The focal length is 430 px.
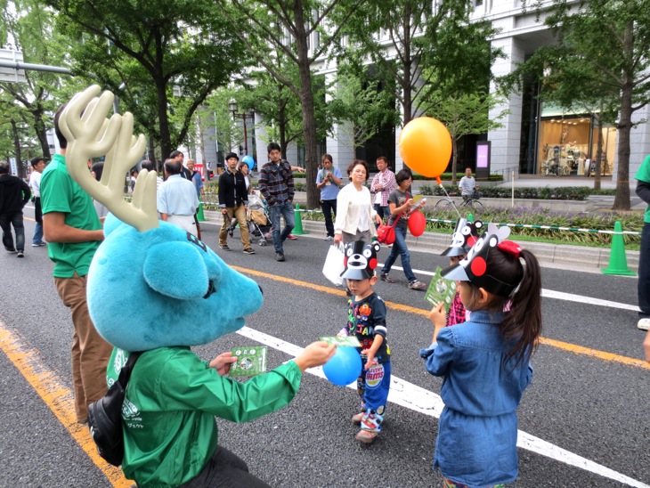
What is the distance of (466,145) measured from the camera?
30.8 meters

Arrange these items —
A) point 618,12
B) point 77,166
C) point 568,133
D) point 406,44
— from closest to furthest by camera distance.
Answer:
point 77,166, point 618,12, point 406,44, point 568,133

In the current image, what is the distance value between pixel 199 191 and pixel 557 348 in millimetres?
14388

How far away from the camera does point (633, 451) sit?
274cm

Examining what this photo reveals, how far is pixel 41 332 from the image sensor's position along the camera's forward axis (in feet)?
16.7

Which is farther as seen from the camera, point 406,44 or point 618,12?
point 406,44

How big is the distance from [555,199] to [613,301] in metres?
11.5

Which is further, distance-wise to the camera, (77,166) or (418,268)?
(418,268)

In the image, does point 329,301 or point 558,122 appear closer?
point 329,301

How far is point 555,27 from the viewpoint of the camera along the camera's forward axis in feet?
37.1

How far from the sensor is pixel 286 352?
14.2ft

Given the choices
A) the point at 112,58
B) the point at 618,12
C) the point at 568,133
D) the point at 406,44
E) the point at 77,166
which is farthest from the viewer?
the point at 568,133

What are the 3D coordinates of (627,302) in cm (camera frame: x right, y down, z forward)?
(392, 76, 557)

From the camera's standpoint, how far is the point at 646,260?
187 inches

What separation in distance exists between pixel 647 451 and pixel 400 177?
13.9 feet

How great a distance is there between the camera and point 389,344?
4.40m

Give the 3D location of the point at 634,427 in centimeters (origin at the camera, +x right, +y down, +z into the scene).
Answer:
(213, 127, 296)

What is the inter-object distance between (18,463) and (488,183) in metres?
23.2

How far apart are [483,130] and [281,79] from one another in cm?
1390

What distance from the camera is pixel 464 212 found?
39.0 feet

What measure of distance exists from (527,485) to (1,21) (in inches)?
1450

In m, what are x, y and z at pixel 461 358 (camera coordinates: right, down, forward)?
(0.57, 0.48, 1.81)

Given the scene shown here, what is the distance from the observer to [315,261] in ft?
27.2
